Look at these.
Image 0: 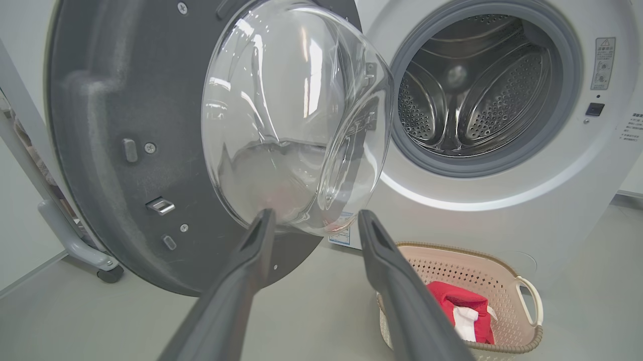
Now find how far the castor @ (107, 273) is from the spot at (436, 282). About 77.8 cm.
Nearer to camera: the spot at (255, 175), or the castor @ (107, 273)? The spot at (255, 175).
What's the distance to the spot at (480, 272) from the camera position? About 53.9 cm.
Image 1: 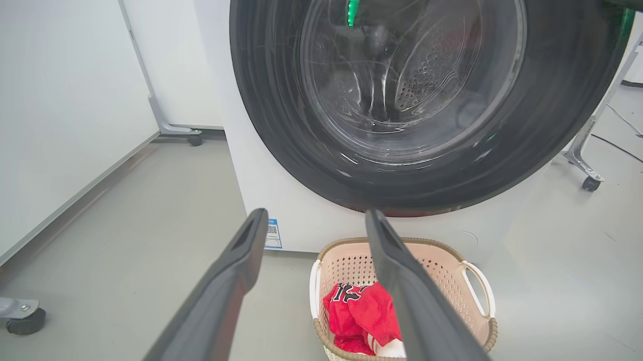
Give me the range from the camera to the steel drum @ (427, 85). About 39.5 cm.
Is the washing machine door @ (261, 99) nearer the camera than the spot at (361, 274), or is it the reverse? The washing machine door @ (261, 99).
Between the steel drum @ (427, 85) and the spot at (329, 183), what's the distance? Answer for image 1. About 22.9 cm.
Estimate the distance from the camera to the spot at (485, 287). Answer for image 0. About 53.4 cm.
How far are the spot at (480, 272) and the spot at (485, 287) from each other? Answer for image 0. About 3.4 cm.
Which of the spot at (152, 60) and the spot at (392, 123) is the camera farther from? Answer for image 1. The spot at (152, 60).
